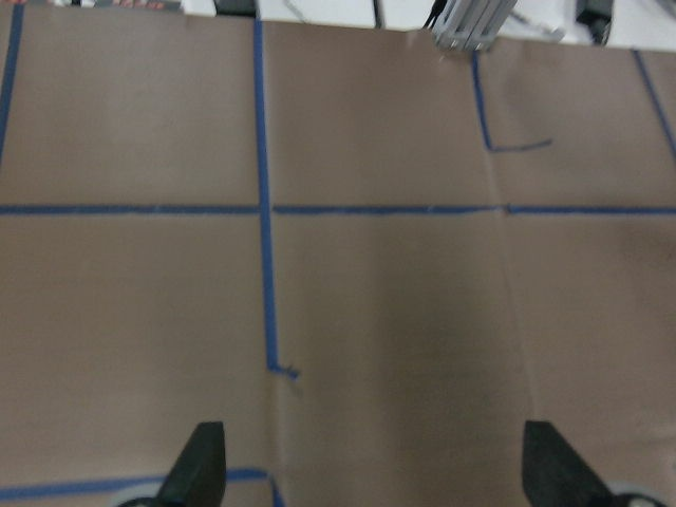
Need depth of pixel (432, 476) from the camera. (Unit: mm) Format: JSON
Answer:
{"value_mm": 423}
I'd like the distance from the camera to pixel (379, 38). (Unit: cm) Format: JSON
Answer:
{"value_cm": 55.9}
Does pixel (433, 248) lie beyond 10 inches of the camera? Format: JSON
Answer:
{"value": true}
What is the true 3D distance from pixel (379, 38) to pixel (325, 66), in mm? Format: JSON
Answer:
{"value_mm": 77}
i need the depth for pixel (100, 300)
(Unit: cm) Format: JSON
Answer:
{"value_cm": 42.2}
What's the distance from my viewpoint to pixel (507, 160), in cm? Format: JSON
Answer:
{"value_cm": 53.8}
